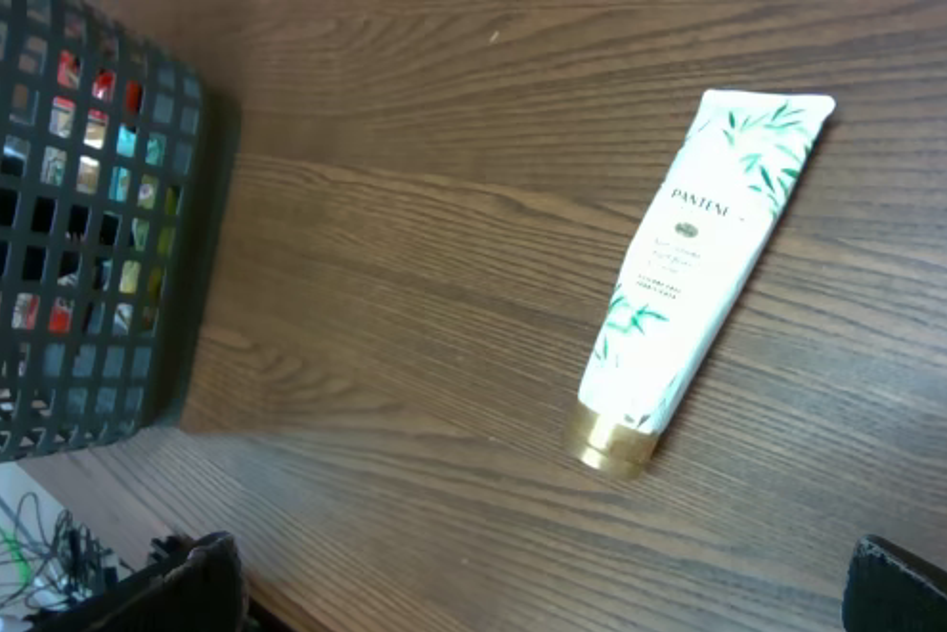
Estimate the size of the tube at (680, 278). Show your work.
Real size ≈ 21.4 cm
Edges: (587, 465), (772, 95)
Size in the image = √((772 − 587)² + (465 − 95)²) = 414 px
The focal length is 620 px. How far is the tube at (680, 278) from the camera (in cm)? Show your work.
Depth = focal length × real size ÷ size in the image = 620 × 21.4 ÷ 414 = 32.0 cm
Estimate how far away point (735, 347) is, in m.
0.330
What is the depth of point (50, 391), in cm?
48.5
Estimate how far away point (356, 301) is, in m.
0.482
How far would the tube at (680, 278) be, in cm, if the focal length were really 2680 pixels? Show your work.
Depth = focal length × real size ÷ size in the image = 2680 × 21.4 ÷ 414 = 138.5 cm
